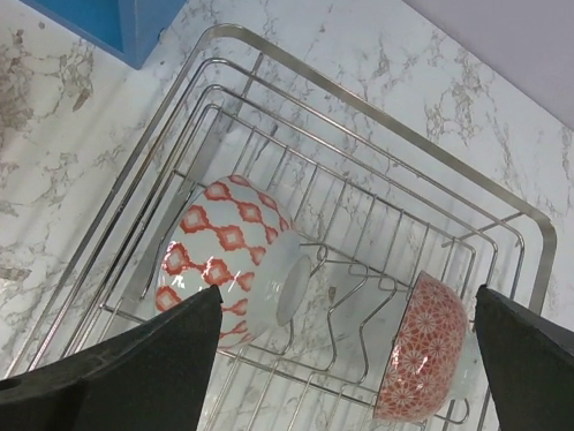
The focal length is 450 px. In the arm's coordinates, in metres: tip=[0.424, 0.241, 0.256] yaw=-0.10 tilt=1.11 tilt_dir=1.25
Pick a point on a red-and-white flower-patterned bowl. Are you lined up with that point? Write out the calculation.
Red-and-white flower-patterned bowl: pixel (234, 241)
Spot straight below the gripper: (260, 312)
Gap right in the picture: about -0.019 m
Gap up in the picture: about 0.037 m
Picture right, in the arm's axes = (cos(yaw), sin(yaw)) = (cos(-0.10), sin(-0.10)) = (0.995, -0.100)
Picture up, in the arm's axes = (-sin(yaw), cos(yaw)) = (0.100, 0.995)
Move = gap right * picture right + gap up * picture up = -0.019 * (0.995, -0.100) + 0.037 * (0.100, 0.995) = (-0.015, 0.039) m
New position = tip + move = (0.424, 0.241) + (-0.015, 0.039) = (0.409, 0.280) m
Length of the move = sqrt((-0.015)^2 + 0.039^2) = 0.042 m
Lined up (within 0.02 m)? 0.042 >= 0.02, so no
